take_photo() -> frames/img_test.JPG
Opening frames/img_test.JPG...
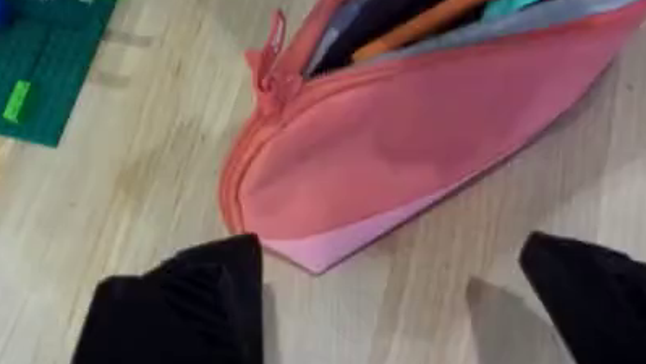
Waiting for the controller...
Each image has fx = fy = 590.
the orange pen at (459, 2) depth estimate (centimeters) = 30
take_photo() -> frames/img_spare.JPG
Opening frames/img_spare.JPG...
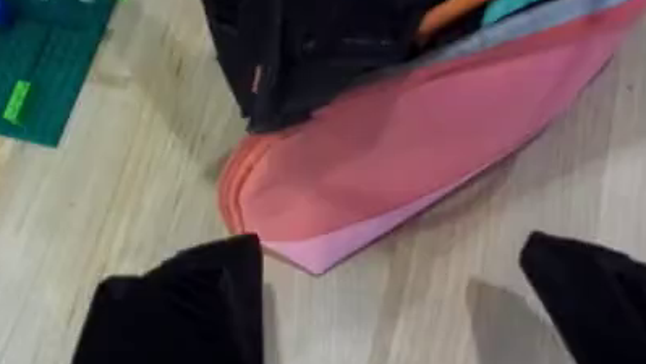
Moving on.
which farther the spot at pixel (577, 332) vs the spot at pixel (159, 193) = spot at pixel (159, 193)
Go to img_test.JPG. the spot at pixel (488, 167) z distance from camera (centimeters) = 32
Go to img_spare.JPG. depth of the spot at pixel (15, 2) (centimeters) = 34
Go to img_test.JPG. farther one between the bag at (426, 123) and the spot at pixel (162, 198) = spot at pixel (162, 198)
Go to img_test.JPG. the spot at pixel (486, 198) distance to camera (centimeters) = 31
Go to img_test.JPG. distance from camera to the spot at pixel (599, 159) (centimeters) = 32
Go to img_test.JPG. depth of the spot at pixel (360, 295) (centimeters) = 29
